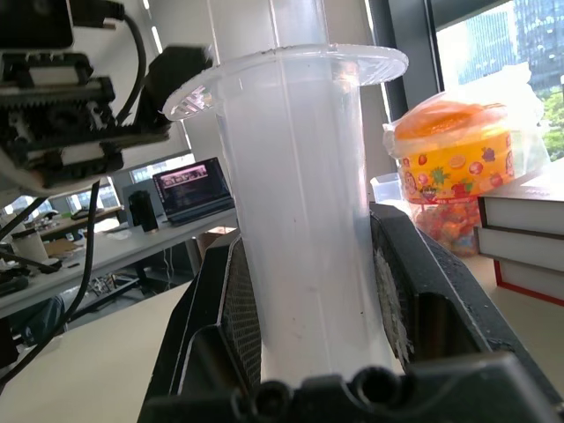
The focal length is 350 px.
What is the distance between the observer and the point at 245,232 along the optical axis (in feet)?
0.278

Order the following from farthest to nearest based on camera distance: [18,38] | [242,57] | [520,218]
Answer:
[520,218]
[18,38]
[242,57]

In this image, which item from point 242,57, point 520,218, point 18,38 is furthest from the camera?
point 520,218

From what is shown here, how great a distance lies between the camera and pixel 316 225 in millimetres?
77

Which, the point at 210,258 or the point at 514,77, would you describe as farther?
the point at 514,77

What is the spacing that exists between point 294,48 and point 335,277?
1.97 inches

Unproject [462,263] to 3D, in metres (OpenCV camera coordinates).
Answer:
(0.036, 0.010, 0.067)

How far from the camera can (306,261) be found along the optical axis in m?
0.079

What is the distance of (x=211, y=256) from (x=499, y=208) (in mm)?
351

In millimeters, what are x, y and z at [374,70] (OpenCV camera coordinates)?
(23, -33, 83)

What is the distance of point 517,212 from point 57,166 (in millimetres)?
371

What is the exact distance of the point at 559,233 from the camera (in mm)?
300

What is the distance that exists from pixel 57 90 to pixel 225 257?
0.121m

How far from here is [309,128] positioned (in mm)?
74

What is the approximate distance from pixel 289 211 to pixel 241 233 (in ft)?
0.053

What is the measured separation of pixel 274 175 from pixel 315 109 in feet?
0.054

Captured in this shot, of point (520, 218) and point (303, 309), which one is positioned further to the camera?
point (520, 218)

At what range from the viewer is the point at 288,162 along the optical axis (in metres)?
0.075

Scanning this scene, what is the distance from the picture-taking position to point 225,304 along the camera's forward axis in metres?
0.068

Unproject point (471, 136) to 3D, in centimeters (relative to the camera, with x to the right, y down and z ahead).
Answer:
(22.7, -8.7, 40.5)

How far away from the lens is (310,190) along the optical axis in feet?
0.249

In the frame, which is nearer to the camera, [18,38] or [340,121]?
[340,121]

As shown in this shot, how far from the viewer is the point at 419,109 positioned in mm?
436
